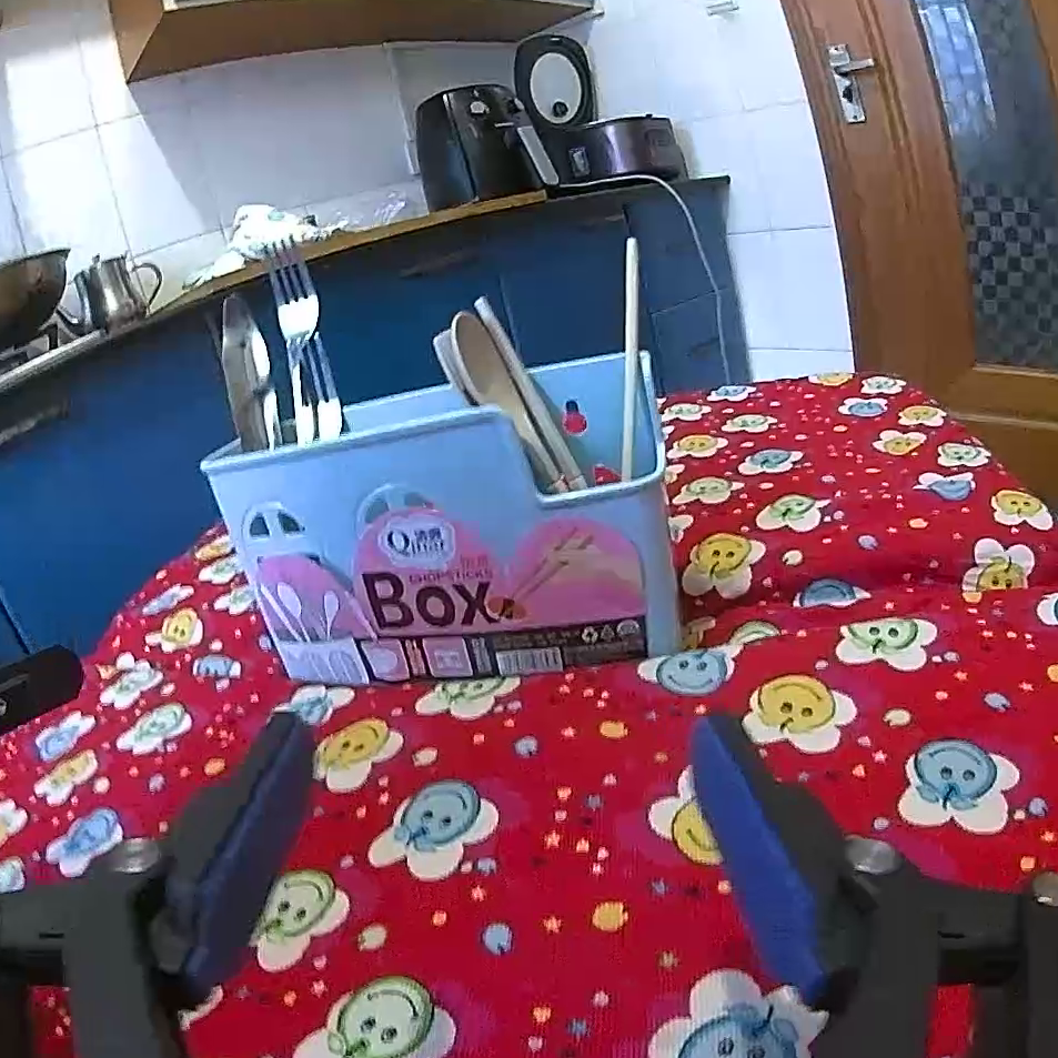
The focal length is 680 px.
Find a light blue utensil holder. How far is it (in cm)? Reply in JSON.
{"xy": [426, 499], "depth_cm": 24.8}
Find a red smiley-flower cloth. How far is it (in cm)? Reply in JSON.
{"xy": [500, 989], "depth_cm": 14.5}
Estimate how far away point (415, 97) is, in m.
1.38
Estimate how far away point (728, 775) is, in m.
0.10
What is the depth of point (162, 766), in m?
0.26
